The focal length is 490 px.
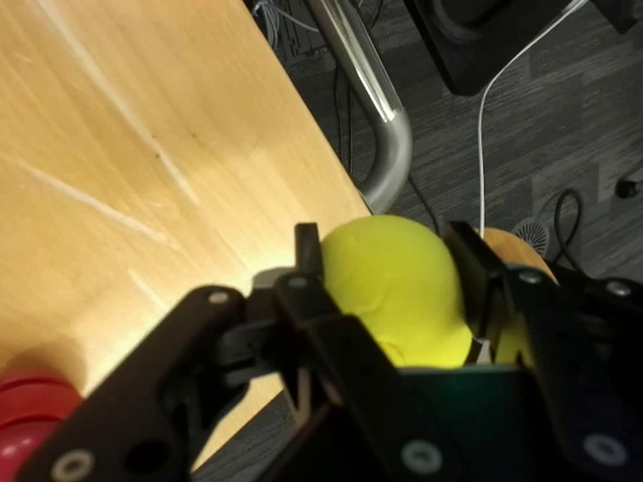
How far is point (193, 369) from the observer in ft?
0.329

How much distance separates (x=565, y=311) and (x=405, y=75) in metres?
1.306

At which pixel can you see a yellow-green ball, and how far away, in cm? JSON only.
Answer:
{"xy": [395, 292], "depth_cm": 14.0}

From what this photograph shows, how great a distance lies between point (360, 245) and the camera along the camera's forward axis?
0.489 ft

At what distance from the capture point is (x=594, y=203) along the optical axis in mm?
1785

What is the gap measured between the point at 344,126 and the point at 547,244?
0.976 metres

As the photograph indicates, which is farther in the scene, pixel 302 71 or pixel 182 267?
pixel 302 71

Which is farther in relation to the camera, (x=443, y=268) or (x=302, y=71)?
(x=302, y=71)

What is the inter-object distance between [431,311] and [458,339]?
0.042ft

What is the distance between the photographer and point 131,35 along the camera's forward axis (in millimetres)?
210

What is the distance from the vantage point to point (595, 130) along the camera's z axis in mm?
1694

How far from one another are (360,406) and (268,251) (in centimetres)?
19.2

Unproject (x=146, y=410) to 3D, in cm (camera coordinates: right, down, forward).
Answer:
(-2.9, 2.8, 8.2)

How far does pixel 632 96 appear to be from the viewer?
1729mm

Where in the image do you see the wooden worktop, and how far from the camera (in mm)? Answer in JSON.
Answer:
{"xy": [49, 235], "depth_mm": 213}

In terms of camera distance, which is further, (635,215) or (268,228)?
(635,215)

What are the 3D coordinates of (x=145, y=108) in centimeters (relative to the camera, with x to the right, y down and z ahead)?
(-7.8, -5.9, 21.8)

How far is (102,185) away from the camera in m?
0.216

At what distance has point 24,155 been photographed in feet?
0.661
